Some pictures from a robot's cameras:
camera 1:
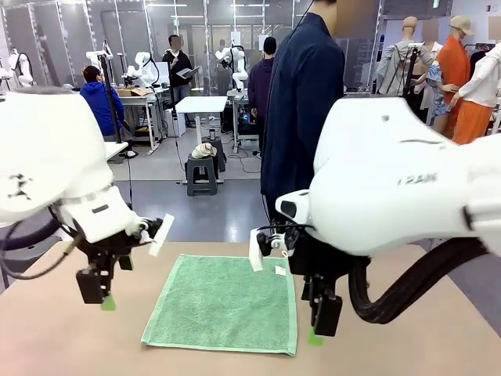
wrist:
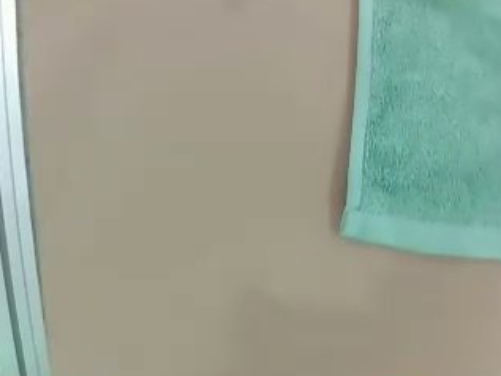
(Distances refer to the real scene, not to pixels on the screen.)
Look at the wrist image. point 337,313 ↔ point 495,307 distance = 102 mm
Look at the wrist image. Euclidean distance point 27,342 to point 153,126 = 272 mm
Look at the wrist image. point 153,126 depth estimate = 291 mm
